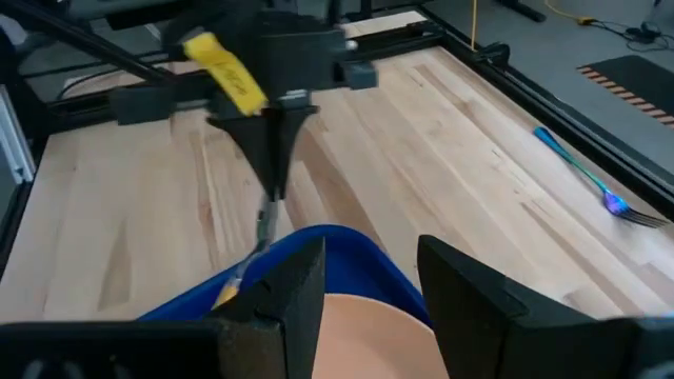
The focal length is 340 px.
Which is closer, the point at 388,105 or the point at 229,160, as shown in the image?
the point at 229,160

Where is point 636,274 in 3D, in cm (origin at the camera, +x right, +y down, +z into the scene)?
(30.1, 8.5, 34.7)

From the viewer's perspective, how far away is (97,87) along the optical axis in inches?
24.65

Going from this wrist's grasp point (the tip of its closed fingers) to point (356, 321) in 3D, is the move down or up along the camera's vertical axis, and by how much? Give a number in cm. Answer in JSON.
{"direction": "down", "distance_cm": 9.8}

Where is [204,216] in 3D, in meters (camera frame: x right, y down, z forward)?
(-0.171, 0.031, 0.424)

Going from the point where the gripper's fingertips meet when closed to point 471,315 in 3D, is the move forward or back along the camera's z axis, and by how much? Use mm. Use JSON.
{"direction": "back", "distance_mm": 38}

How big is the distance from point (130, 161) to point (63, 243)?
145 millimetres

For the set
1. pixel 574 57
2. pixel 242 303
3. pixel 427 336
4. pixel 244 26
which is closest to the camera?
pixel 242 303

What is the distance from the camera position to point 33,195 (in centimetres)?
46.1

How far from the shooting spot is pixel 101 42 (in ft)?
1.67

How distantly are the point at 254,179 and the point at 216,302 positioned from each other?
18.1 cm

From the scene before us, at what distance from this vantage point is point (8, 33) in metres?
0.48

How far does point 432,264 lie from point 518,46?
10.508 ft

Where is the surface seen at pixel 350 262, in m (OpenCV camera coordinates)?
(0.008, 0.078, 0.371)

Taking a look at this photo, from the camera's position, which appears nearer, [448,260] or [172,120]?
[448,260]

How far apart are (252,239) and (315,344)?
12.84 inches

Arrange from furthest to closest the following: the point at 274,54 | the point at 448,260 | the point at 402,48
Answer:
the point at 402,48 → the point at 274,54 → the point at 448,260

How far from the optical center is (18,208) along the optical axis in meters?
0.45

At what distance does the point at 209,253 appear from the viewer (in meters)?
0.39

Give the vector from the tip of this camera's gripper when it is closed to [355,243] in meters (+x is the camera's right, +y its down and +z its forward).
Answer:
(0.003, 0.038, 0.261)

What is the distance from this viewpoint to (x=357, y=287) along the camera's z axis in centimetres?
35.1

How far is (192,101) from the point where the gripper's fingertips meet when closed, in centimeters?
16.7

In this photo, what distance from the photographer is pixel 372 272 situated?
0.36 meters

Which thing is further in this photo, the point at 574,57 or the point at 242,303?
the point at 574,57

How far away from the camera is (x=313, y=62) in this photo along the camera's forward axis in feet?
0.62

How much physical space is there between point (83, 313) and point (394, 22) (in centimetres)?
77.4

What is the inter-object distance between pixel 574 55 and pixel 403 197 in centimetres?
294.6
